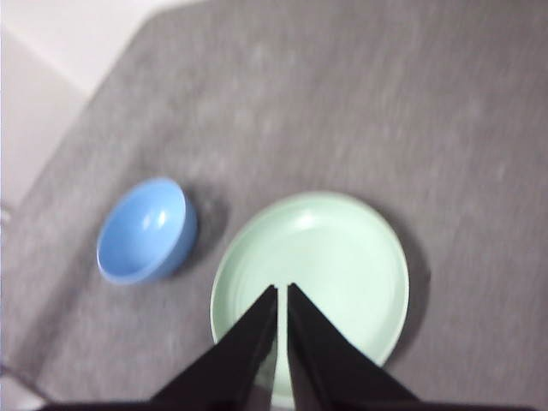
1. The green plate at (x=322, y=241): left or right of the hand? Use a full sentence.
The side of the gripper that the green plate at (x=322, y=241) is on is the right.
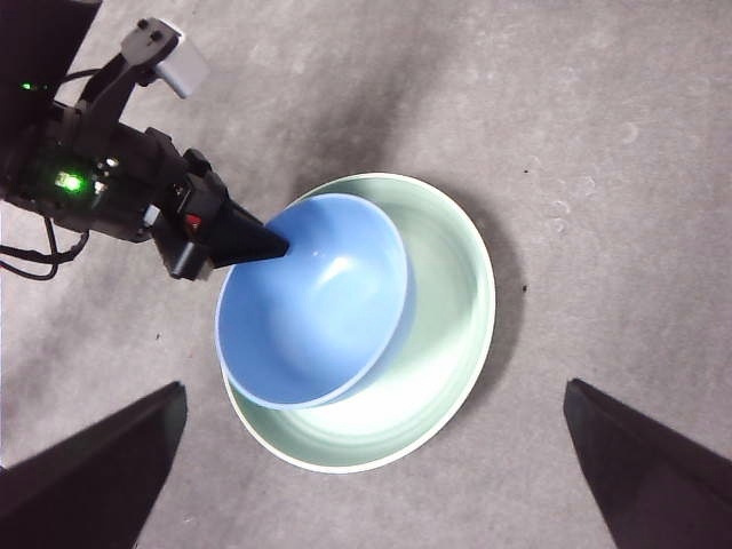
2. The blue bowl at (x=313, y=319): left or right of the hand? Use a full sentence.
The side of the gripper that the blue bowl at (x=313, y=319) is on is the left.
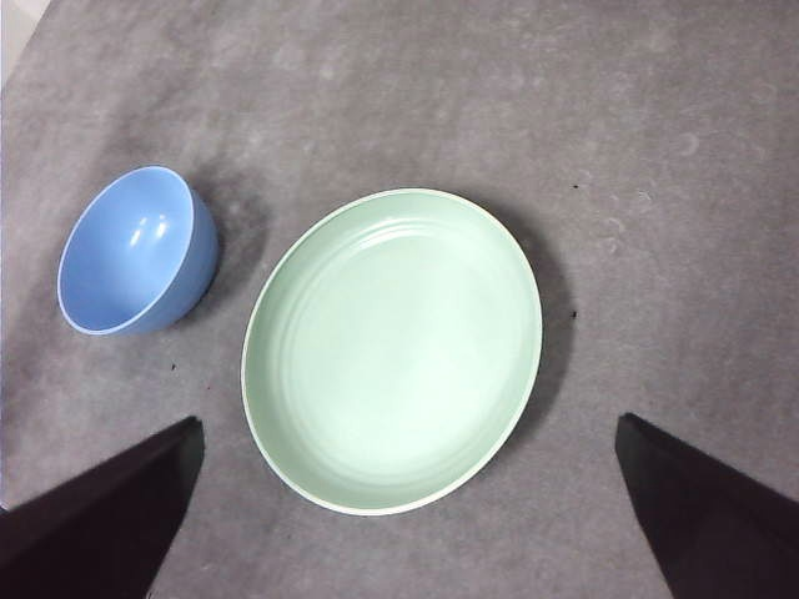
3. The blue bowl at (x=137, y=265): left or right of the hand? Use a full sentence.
The side of the gripper that the blue bowl at (x=137, y=265) is on is the left.
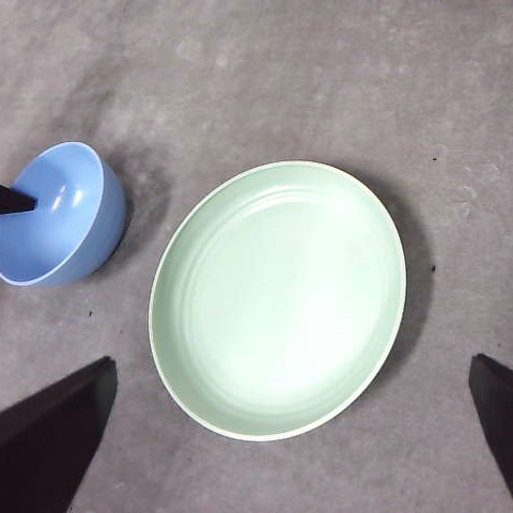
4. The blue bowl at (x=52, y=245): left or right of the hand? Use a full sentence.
The side of the gripper that the blue bowl at (x=52, y=245) is on is the left.
